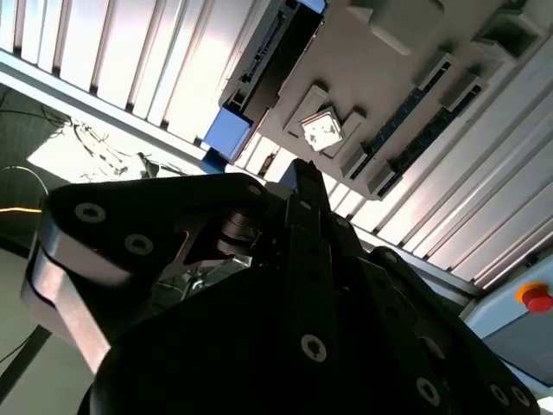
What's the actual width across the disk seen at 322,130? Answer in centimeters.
3.7 cm
